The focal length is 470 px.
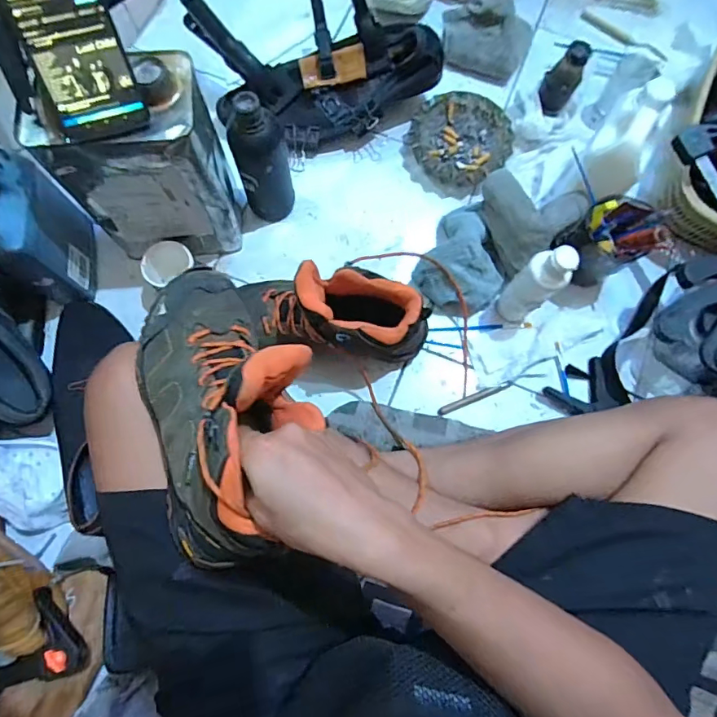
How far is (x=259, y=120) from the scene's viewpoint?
0.532m

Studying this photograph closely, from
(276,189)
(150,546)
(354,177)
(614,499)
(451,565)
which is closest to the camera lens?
(451,565)

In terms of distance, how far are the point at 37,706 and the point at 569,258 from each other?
2.360 feet

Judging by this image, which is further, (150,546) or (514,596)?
(150,546)

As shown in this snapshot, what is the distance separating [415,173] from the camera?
70.6cm

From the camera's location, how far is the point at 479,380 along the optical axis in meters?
0.622

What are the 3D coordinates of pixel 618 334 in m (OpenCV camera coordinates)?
(0.351, -0.033, 0.638)

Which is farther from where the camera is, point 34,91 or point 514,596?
point 34,91

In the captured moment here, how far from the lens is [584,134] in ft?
2.236

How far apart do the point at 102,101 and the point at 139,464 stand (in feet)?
1.092

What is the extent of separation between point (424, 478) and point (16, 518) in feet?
1.540

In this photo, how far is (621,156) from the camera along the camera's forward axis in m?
0.546

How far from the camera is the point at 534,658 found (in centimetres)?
29.4

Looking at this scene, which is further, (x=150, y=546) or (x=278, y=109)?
(x=278, y=109)

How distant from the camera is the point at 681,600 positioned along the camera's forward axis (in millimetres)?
405

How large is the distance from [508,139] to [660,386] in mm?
403

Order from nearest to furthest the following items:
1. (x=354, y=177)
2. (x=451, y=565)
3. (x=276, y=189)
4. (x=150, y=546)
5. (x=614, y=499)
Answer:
(x=451, y=565)
(x=150, y=546)
(x=614, y=499)
(x=276, y=189)
(x=354, y=177)

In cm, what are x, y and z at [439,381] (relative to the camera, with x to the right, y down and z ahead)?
(10.8, 3.1, 62.8)

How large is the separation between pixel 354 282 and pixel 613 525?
13.97 inches

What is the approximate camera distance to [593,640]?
0.323m

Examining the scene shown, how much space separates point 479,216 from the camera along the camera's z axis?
0.634 meters

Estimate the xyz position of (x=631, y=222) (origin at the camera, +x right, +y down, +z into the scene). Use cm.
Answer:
(33.5, -16.7, 57.8)

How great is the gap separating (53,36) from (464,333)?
52.4 cm
